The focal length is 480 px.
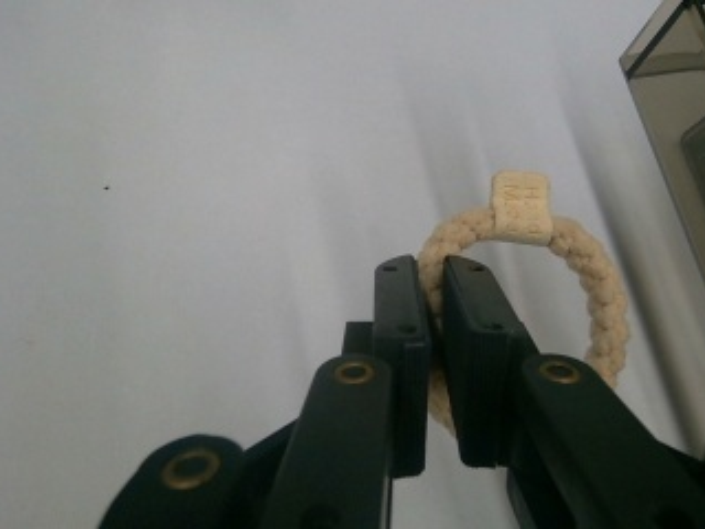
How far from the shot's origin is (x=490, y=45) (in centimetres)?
21.9

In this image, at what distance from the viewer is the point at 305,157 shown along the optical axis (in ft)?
0.639

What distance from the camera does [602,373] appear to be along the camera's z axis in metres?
0.087

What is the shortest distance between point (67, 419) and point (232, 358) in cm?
5.4

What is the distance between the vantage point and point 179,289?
0.176m

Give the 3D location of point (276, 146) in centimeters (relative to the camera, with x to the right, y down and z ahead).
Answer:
(-3.0, -4.7, 19.5)

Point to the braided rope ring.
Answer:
(571,274)

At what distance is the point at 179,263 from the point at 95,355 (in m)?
0.041

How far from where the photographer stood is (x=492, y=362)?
71mm

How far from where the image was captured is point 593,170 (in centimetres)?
20.2

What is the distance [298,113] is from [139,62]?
0.068 metres

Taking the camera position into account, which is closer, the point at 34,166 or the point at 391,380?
the point at 391,380

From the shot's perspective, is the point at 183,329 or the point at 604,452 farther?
the point at 183,329

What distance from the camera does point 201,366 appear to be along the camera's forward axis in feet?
0.552

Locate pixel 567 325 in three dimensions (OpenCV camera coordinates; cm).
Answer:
(8.4, 2.4, 18.0)

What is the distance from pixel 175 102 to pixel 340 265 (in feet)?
0.312

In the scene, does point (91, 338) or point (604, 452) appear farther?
point (91, 338)

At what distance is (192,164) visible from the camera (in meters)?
0.191
